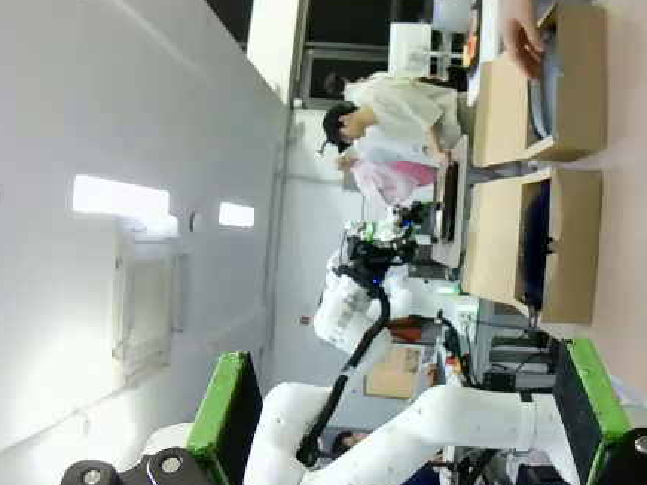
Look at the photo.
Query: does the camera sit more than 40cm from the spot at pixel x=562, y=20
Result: Yep.
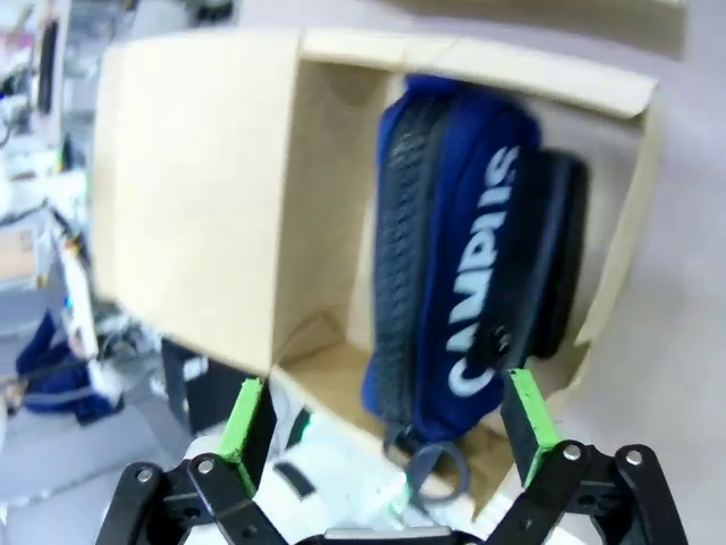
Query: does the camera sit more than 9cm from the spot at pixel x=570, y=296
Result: Yep.
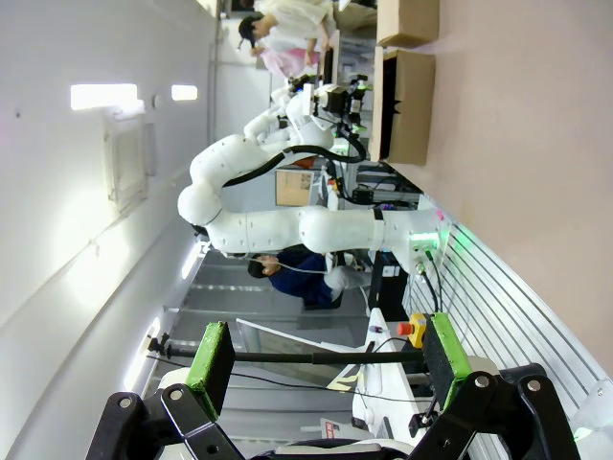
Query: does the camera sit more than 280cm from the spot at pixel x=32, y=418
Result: Nope.
